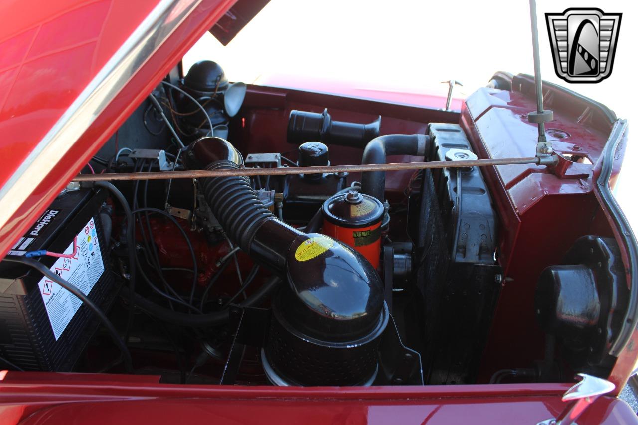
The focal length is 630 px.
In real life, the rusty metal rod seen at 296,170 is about 69.9 centimetres long.
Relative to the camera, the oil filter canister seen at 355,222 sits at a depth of 117.3 centimetres.
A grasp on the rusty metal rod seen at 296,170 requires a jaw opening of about 1.0 centimetres.
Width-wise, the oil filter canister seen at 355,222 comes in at 11.2 centimetres.
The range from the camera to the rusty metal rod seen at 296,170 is 94.8 centimetres.
